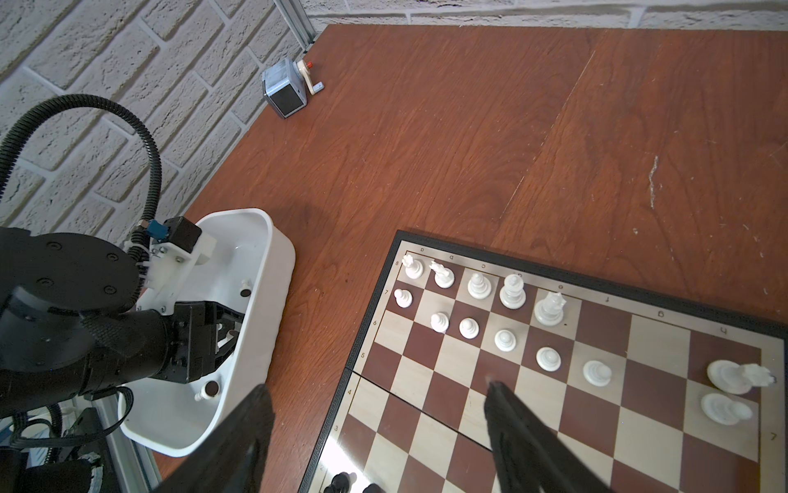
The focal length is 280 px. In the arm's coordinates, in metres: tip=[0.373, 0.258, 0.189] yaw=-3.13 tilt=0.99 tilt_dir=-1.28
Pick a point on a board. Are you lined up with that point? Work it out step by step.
Board: pixel (403, 434)
Spot straight below the gripper: (449, 392)
Gap right in the image ≈ -0.042 m
Gap up in the image ≈ -0.030 m
Image right, in the arm's axes = (cos(yaw), sin(yaw)) = (cos(-3.13), sin(-3.13)) = (-1.000, -0.012)
Image up, in the arm's axes = (-sin(yaw), cos(yaw)) = (0.012, -1.000)
Move = gap right × image right + gap up × image up = -0.042 × (-1.000, -0.012) + (-0.030) × (0.012, -1.000) = (0.042, 0.031) m
New position = tip + move = (0.373, 0.258) + (0.042, 0.031) = (0.415, 0.289) m
Distance to move = √(0.042² + 0.031²) = 0.052 m
Lined up (within 0.02 m)? 0.052 ≥ 0.02, so no
